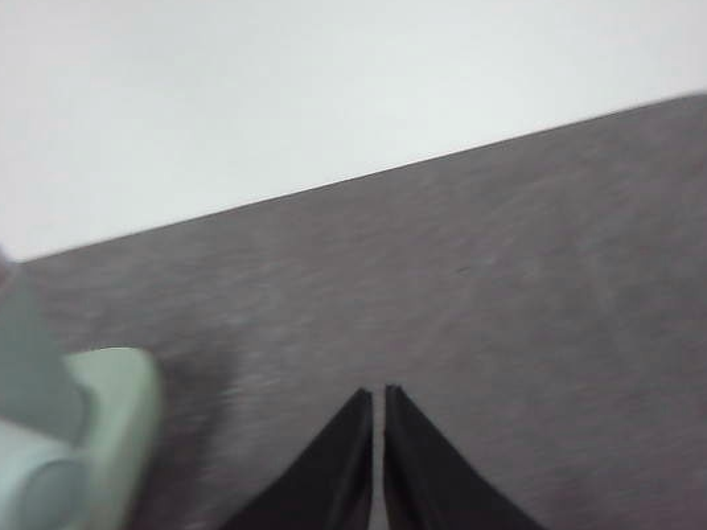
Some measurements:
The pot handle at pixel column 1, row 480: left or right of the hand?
left
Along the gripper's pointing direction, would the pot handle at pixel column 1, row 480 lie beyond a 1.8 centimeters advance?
yes
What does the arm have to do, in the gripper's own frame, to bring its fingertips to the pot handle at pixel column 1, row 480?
left 11.3 centimeters, then down 5.3 centimeters, then forward 4.0 centimeters
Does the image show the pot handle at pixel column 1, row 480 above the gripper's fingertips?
no
